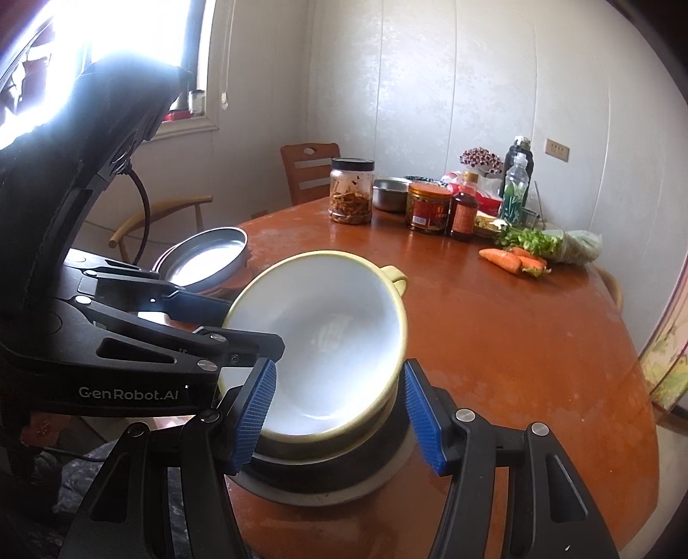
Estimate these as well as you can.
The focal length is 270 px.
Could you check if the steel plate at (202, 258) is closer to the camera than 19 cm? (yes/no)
No.
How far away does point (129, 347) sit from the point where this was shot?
Around 6.2 cm.
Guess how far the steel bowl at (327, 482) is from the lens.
Depth: 11.3 cm.
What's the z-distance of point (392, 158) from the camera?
Its depth is about 124.4 cm.
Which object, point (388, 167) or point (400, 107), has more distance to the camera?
Point (388, 167).
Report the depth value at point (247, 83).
I'd say 94.3 cm.
